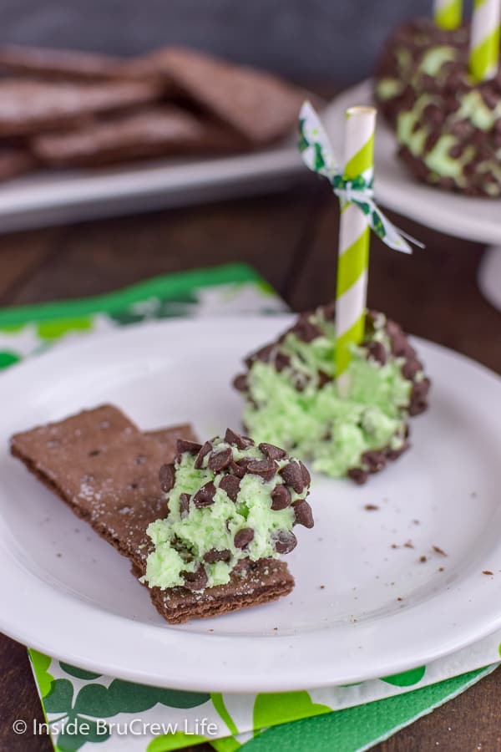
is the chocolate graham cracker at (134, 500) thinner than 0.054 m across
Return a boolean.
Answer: True
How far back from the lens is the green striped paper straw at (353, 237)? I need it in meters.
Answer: Approx. 0.291 m.
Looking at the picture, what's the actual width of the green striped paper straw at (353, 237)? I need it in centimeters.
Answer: Approx. 0.6 cm.
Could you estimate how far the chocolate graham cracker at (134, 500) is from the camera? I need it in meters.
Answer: Approx. 0.275 m.
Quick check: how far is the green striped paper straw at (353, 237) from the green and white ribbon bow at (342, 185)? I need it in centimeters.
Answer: Approx. 1.2 cm.
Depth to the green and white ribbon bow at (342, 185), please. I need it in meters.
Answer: Approx. 0.284 m.
